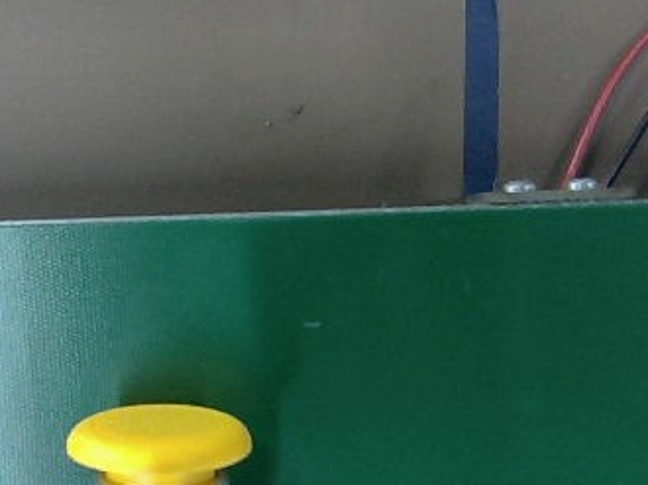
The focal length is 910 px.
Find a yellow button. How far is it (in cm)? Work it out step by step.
Position in the image: (162, 448)
Endpoints: (67, 451), (248, 451)
Size in pixels = 248 - 67 = 181 px
Actual size: about 3.9 cm
Distance from the camera = focal length * actual size / size in pixels = 910 * 3.9 / 181 = 19.6 cm
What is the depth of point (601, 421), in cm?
21.1
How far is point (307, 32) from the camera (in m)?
0.28
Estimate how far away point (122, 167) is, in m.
0.28
